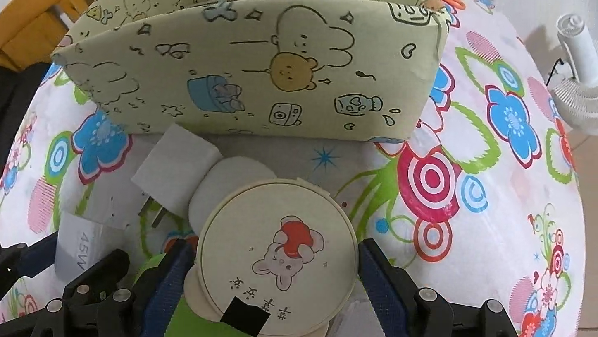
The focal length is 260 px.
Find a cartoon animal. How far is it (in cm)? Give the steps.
Location: (294, 246)
Edge pixels: (274, 274), (307, 226)
Size in the image = √((307 − 274)² + (274 − 226)²) = 58 px
Physical size ≈ 2.6 cm
Distance = focal length × physical size / size in the image = 260 × 2.6 / 58 = 11.7 cm
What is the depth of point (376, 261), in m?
0.094
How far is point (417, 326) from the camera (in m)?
0.060
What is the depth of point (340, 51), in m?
0.086
